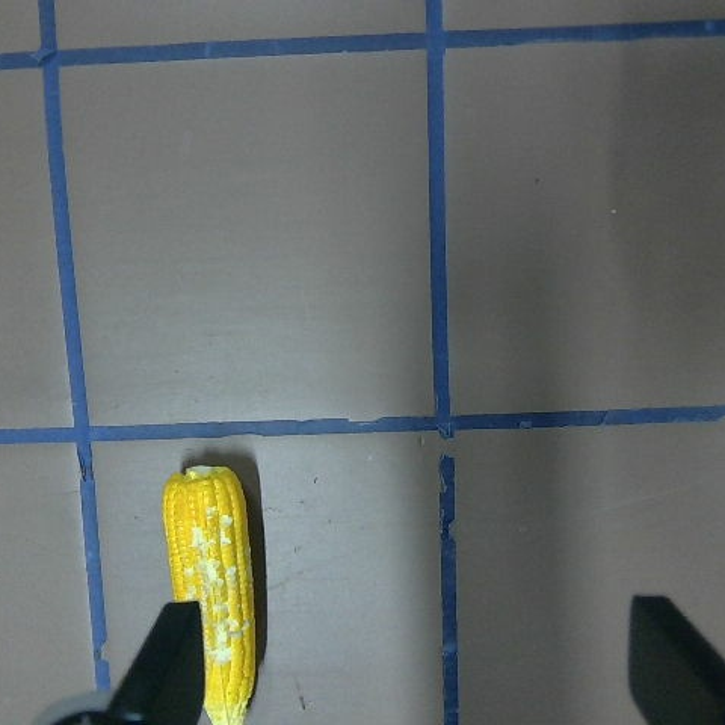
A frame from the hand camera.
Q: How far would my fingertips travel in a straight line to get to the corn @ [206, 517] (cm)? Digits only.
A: 27.6
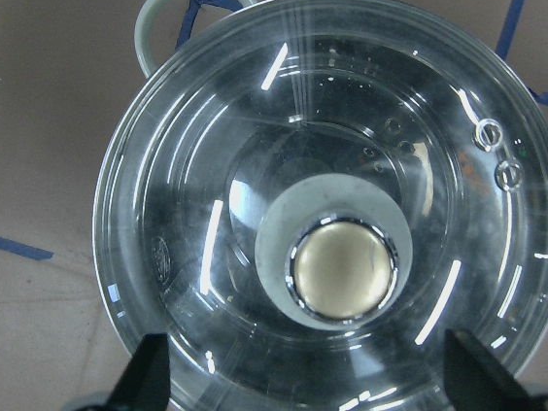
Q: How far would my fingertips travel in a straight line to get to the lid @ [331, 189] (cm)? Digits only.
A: 6.1
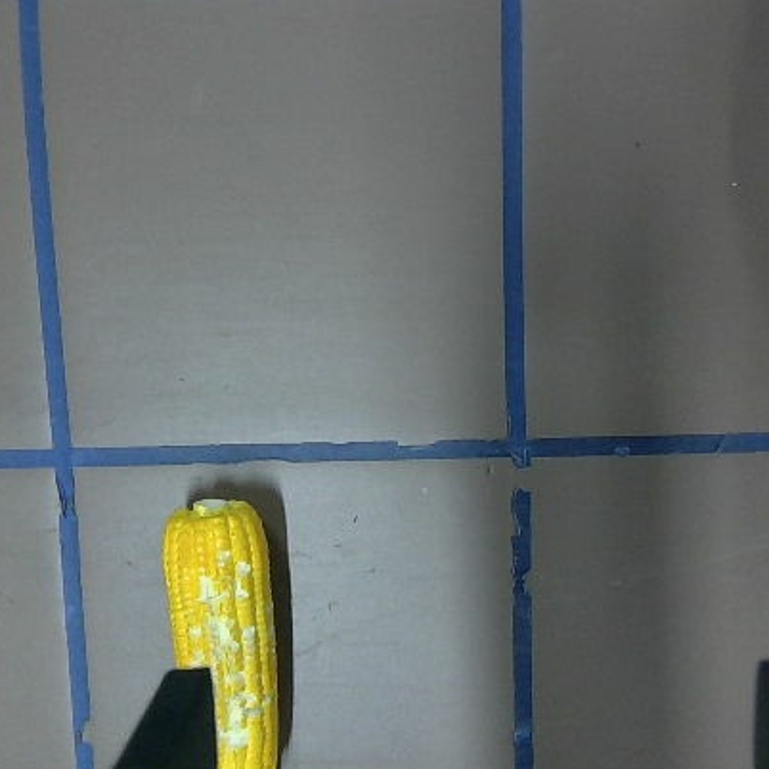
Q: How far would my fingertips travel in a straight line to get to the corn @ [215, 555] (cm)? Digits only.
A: 27.8
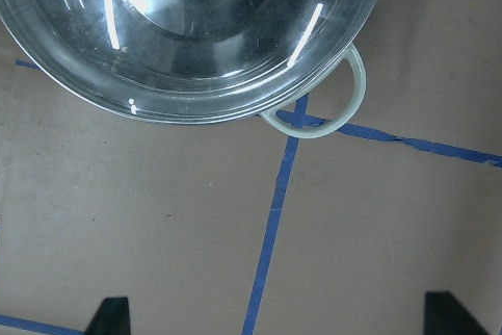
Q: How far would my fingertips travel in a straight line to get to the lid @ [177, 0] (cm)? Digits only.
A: 27.8
